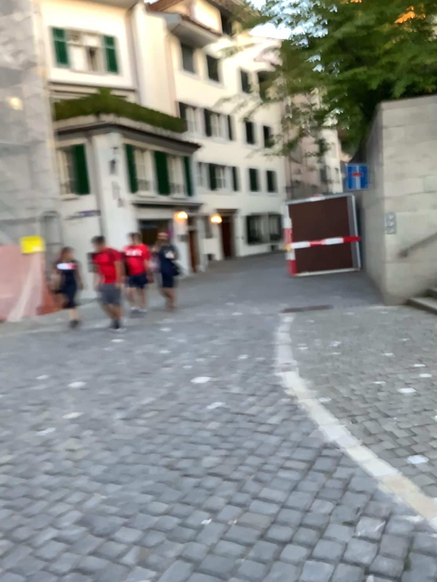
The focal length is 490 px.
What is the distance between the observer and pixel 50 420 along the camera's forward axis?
4.04m

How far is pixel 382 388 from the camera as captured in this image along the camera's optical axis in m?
4.07

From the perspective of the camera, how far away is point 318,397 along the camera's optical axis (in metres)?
4.09

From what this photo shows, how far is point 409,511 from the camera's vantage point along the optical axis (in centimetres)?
238

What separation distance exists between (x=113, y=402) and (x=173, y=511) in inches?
80.6

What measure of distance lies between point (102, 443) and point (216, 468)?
98 centimetres

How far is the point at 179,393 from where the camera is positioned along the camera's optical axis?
457cm

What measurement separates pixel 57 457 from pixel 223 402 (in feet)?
4.77

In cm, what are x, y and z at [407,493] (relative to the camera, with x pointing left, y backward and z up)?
(-99, -253, -109)

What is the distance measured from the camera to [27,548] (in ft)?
7.59

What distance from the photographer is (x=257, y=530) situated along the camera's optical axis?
230 centimetres

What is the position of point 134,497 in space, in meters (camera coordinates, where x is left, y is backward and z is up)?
(0.46, -2.69, -1.18)

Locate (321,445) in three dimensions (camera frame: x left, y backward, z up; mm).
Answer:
(-675, -3184, -1052)

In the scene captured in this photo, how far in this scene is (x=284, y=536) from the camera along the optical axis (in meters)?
2.23

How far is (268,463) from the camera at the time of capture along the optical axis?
2973mm
